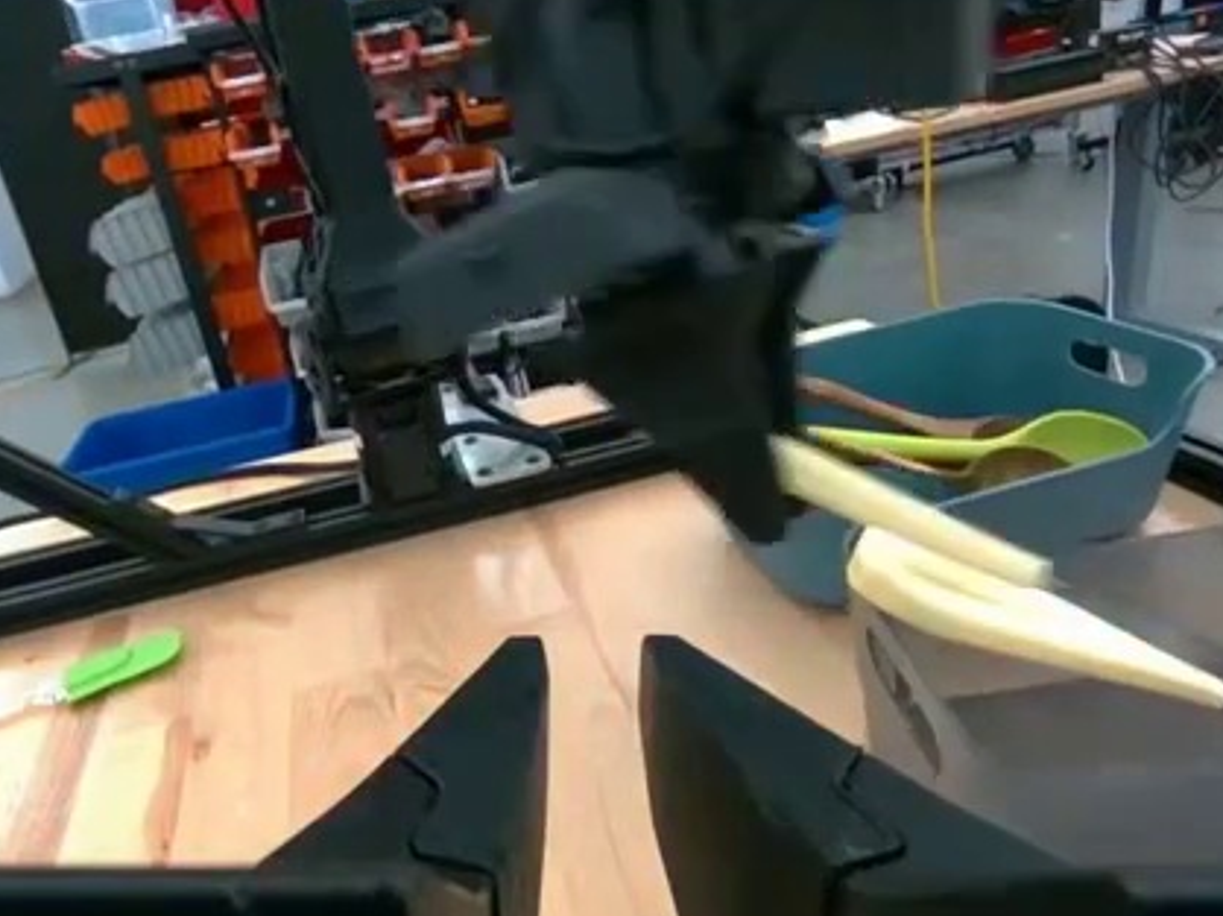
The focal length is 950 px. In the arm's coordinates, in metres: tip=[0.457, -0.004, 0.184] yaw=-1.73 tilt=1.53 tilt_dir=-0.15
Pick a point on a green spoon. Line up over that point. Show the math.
Green spoon: at (1019, 434)
Where the gripper would land: below the picture
Offset right in the picture ≈ 0.210 m
Offset up in the picture ≈ 0.319 m
Picture right, in the arm's axes = (cos(yaw), sin(yaw)) = (cos(-1.73), sin(-1.73)) = (-0.159, -0.987)
Picture up, in the arm's axes = (-sin(yaw), cos(yaw)) = (0.987, -0.159)
Move = offset right × picture right + offset up × picture up = 0.210 × (-0.159, -0.987) + 0.319 × (0.987, -0.159) = (0.281, -0.258) m
New position = tip + move = (0.457, -0.004) + (0.281, -0.258) = (0.738, -0.262) m
Distance to move = √(0.281² + (-0.258)²) = 0.381 m
Lined up already (within 0.02 m)? 0.381 ≥ 0.02, so no
